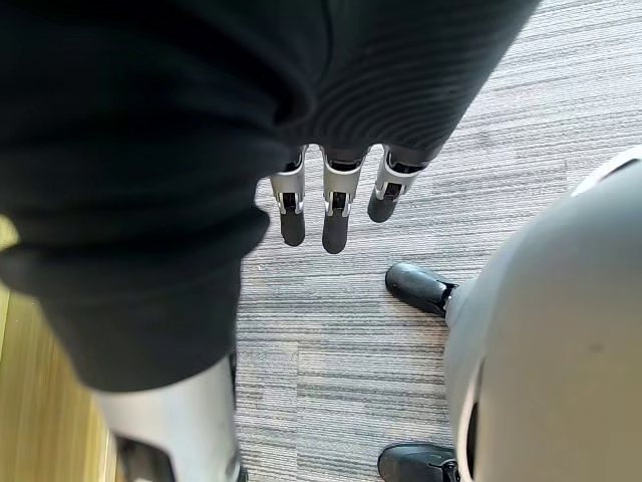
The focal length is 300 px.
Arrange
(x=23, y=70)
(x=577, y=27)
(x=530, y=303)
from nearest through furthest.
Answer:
(x=23, y=70), (x=530, y=303), (x=577, y=27)

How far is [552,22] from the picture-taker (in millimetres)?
508

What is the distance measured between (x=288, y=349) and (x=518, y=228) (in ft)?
1.459

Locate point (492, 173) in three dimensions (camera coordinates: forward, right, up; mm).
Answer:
(504, 299, 132)

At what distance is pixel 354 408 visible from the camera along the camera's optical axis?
0.520m

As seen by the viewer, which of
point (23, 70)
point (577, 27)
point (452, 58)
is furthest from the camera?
point (577, 27)

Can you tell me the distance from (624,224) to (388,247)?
1.579ft

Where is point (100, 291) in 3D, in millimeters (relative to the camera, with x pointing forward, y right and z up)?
(46, -32, -6)

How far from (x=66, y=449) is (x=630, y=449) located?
465 mm

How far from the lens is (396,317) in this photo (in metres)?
0.521

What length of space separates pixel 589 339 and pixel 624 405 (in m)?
0.034

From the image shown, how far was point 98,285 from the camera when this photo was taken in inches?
1.80

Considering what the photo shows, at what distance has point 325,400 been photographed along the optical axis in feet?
1.765

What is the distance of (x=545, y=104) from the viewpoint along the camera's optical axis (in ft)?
1.617

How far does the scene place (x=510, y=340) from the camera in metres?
0.085

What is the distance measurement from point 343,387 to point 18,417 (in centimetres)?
42.7

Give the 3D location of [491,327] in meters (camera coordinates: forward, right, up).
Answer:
(0.097, 0.057, -0.024)

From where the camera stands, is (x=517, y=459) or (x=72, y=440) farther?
(x=72, y=440)

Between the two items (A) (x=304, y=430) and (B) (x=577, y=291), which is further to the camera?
(A) (x=304, y=430)

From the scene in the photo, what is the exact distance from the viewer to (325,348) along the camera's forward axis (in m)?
0.552

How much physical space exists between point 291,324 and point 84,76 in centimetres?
56.8

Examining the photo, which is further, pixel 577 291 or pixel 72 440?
pixel 72 440

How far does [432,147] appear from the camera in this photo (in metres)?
0.091
